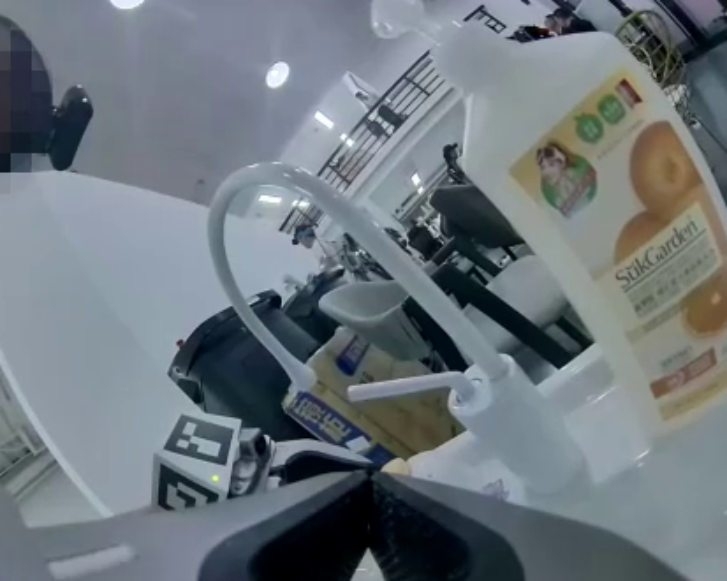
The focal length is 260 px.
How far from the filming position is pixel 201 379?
2.338ft

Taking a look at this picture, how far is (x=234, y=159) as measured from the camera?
454.0 centimetres

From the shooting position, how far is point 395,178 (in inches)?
211.13

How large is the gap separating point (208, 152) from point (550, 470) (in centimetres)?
537.3

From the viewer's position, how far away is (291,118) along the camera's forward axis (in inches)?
193.74

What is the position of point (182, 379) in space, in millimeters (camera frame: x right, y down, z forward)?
(-584, 261, 721)

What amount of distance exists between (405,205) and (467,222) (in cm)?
461.0

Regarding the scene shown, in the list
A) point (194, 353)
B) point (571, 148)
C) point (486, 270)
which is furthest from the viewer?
point (486, 270)

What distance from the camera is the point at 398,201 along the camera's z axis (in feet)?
18.026

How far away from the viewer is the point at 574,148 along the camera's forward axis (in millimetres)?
89

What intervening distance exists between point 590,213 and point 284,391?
0.849m

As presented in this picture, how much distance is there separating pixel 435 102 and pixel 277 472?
592.0 centimetres

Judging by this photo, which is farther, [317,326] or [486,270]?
[317,326]

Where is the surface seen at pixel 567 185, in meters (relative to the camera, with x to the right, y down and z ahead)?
(0.085, -0.048, 0.096)

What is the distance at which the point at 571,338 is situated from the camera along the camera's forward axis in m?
0.836

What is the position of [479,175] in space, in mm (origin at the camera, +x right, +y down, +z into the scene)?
(52, -54, 114)

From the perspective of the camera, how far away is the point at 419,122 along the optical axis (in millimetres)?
4818

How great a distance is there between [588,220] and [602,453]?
17.0 cm

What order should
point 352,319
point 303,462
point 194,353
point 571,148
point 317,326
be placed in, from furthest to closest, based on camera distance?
point 317,326 → point 194,353 → point 352,319 → point 303,462 → point 571,148

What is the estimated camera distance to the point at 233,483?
0.163 metres

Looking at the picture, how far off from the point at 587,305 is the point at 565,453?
0.115 metres

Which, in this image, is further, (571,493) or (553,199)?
(571,493)

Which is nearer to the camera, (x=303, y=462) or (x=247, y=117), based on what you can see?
(x=303, y=462)
